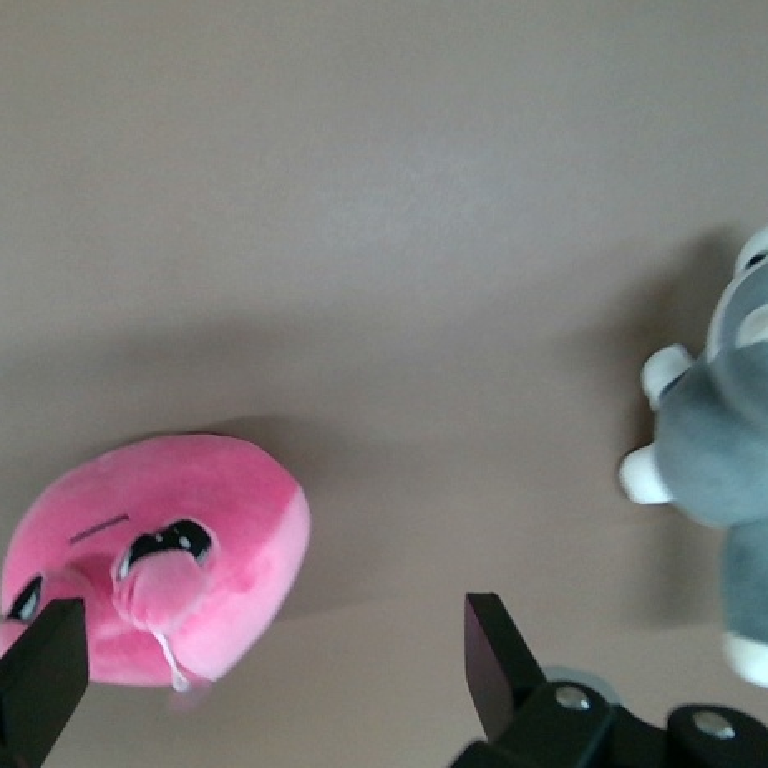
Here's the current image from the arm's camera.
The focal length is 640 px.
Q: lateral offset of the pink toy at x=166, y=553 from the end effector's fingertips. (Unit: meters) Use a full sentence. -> The side offset from the fingertips to the pink toy at x=166, y=553 works out to 0.055 m to the left.
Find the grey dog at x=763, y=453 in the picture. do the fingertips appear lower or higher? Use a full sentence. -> In the picture, the fingertips appear lower than the grey dog at x=763, y=453.
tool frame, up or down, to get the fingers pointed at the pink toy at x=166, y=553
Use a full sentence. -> In the tool frame, pointing straight at the pink toy at x=166, y=553 requires the gripper to move down.
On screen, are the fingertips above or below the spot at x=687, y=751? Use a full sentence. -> In the shot, the fingertips are above the spot at x=687, y=751.
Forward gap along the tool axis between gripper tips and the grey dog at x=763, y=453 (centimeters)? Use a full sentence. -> Looking down the gripper's axis, the fingertips are behind the grey dog at x=763, y=453 by 19.5 cm.
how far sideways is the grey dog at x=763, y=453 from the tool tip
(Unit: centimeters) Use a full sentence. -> The left-right offset of the grey dog at x=763, y=453 with respect to the end effector is 26.5 cm to the right.
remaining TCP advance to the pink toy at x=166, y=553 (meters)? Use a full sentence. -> The forward distance from the fingertips along the gripper's pointing direction to the pink toy at x=166, y=553 is 0.115 m.
